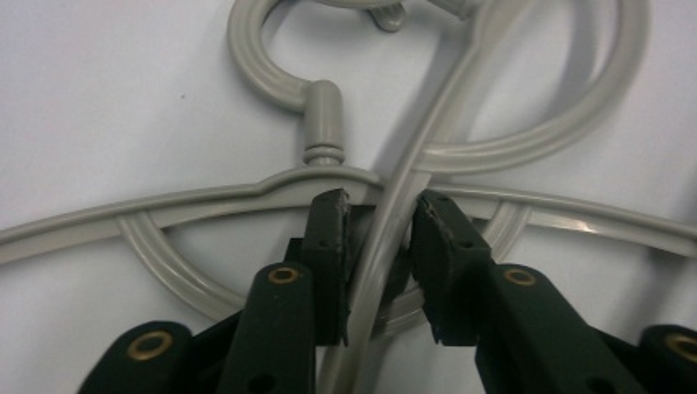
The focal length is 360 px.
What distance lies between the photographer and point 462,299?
7.4 cm

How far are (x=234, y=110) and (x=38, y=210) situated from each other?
75mm

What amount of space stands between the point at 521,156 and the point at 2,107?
0.19 metres

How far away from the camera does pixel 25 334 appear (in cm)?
11.1

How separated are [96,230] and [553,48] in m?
0.17

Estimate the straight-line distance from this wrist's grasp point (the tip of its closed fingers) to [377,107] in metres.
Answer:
0.04

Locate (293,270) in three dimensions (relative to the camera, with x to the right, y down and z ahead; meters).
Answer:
(-0.011, 0.014, 0.070)

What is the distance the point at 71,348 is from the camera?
11.0 centimetres

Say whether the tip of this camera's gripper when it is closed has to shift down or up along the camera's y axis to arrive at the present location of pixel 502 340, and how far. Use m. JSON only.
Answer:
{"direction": "down", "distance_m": 0.017}

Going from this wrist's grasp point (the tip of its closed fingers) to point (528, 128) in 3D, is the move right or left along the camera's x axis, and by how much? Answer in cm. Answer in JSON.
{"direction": "right", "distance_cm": 5.0}

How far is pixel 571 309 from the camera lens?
0.197ft

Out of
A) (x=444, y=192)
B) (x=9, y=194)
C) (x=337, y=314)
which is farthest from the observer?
(x=9, y=194)

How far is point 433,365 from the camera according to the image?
0.11m

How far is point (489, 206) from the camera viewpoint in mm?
114

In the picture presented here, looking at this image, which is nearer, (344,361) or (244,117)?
(344,361)

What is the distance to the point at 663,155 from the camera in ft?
0.40

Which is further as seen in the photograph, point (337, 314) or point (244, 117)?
point (244, 117)

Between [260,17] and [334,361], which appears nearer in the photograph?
[334,361]

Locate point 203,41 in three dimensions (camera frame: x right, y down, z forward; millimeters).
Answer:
(-57, -61, 139)

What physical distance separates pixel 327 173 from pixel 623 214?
9.2cm

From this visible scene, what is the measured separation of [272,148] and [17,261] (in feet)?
0.30

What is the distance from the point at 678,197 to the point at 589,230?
0.04 m

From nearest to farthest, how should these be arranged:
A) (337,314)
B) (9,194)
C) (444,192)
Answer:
(337,314) → (444,192) → (9,194)

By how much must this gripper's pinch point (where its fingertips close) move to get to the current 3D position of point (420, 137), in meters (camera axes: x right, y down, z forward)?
(0.013, -0.027, 0.002)

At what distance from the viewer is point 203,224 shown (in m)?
0.12

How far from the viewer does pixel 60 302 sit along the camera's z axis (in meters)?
0.11

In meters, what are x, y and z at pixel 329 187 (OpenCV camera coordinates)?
(-0.006, -0.003, 0.114)
